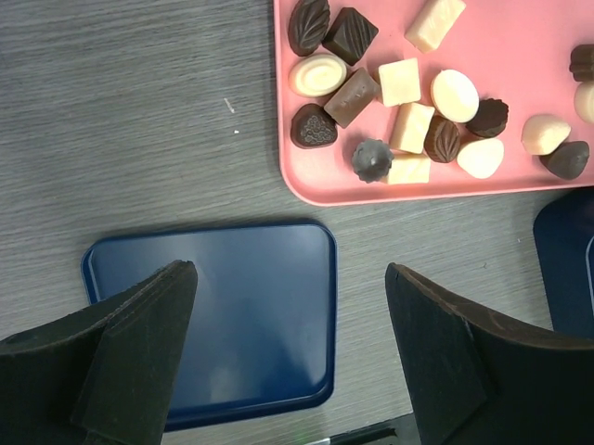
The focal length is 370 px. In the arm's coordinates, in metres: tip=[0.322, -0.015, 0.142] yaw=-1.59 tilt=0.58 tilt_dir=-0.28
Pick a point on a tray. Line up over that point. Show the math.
Tray: pixel (520, 37)
Going straight down, the gripper lands at: (261, 195)
Offset right in the image ~ 0.188 m
Offset up in the image ~ 0.113 m
Image right, in the arm's axes = (cos(yaw), sin(yaw)) = (cos(-1.59), sin(-1.59)) = (-0.019, -1.000)
Image up, in the arm's axes = (-sin(yaw), cos(yaw)) = (1.000, -0.019)
Move = offset right * image right + offset up * image up = 0.188 * (-0.019, -1.000) + 0.113 * (1.000, -0.019) = (0.109, -0.190) m
New position = tip + move = (0.322, -0.015) + (0.109, -0.190) = (0.431, -0.205) m
Length of the move = sqrt(0.109**2 + (-0.190)**2) = 0.219 m
Already lined up (within 0.02 m)? 0.219 >= 0.02, so no
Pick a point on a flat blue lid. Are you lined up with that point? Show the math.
Flat blue lid: pixel (223, 315)
Going straight down, the gripper lands at: (261, 195)
Offset right in the image ~ -0.034 m
Offset up in the image ~ -0.101 m
Image right, in the arm's axes = (cos(yaw), sin(yaw)) = (cos(-1.59), sin(-1.59)) = (-0.019, -1.000)
Image up, in the arm's axes = (-sin(yaw), cos(yaw)) = (1.000, -0.019)
Move = offset right * image right + offset up * image up = -0.034 * (-0.019, -1.000) + (-0.101) * (1.000, -0.019) = (-0.100, 0.036) m
New position = tip + move = (0.322, -0.015) + (-0.100, 0.036) = (0.222, 0.021) m
Length of the move = sqrt((-0.100)**2 + 0.036**2) = 0.106 m
Lined up (within 0.02 m)? 0.106 >= 0.02, so no
